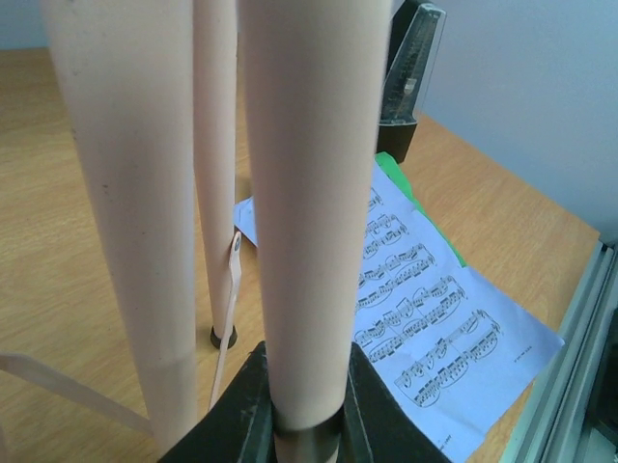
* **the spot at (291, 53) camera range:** 41 mm
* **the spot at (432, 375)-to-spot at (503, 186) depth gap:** 270 mm
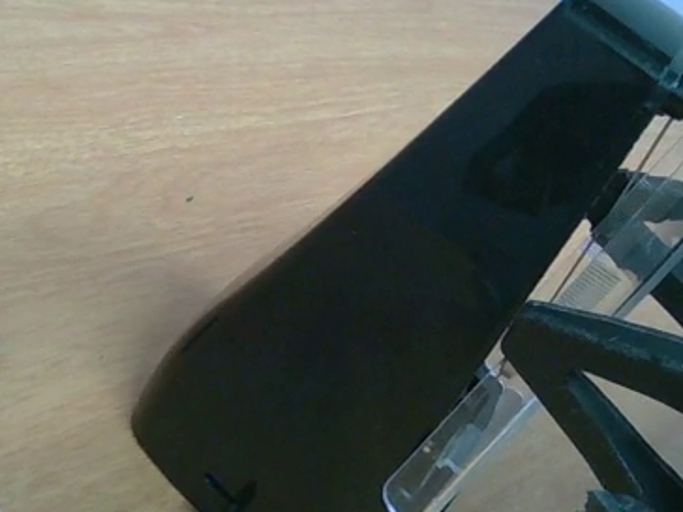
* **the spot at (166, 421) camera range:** 239 mm
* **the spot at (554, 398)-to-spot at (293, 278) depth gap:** 27 mm
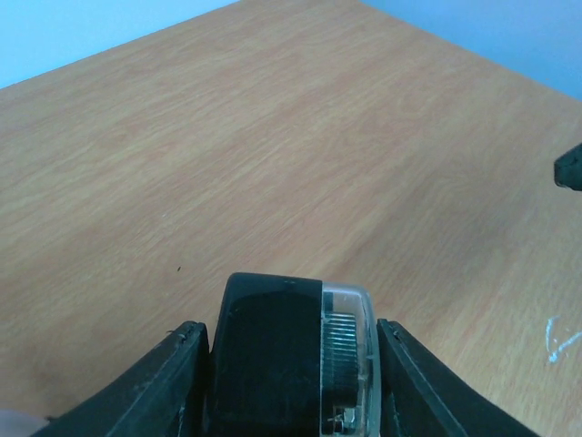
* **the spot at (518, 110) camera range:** 469 mm
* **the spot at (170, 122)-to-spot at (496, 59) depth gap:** 145 mm
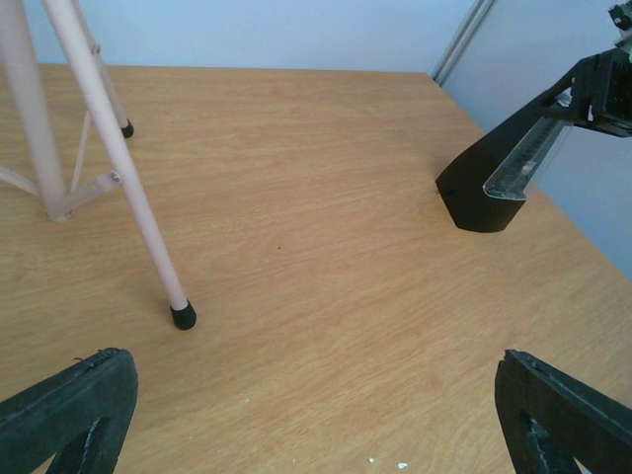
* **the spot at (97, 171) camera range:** 425 mm
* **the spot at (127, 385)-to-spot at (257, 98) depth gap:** 515 mm
